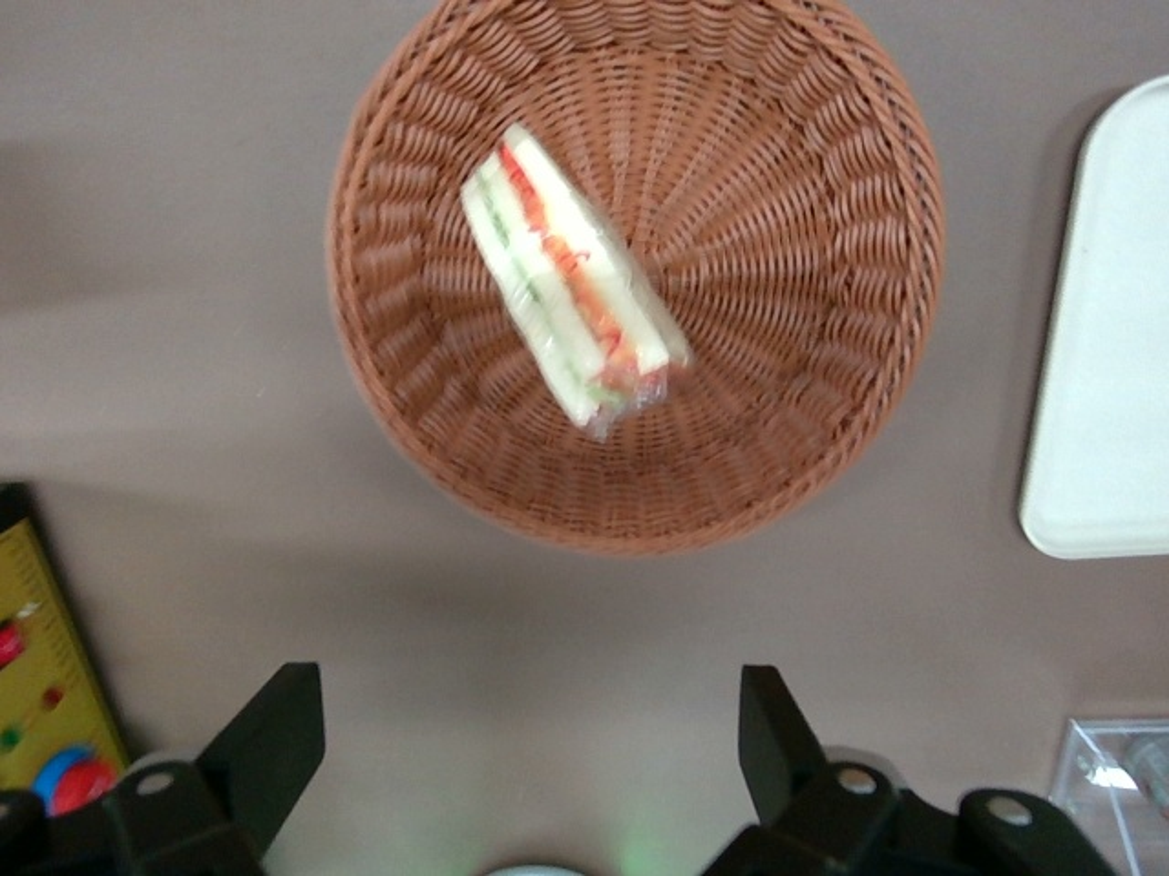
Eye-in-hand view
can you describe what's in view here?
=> a wrapped sandwich sits in a round brown wicker basket on a plain greyish surface. there's a white tray at the right edge, a clear plastic container at the lower right, and a yellow board with colourful bits at the lower left. two black gripper fingers reach in from the bottom.
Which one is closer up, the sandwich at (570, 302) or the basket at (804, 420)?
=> The sandwich
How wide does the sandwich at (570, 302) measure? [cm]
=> 5.7 cm
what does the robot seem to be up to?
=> probably picking up or placing food
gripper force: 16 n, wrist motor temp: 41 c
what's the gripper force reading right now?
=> 16 n
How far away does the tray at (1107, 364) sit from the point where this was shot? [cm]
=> 40.0 cm
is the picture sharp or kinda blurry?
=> a bit soft and grainy
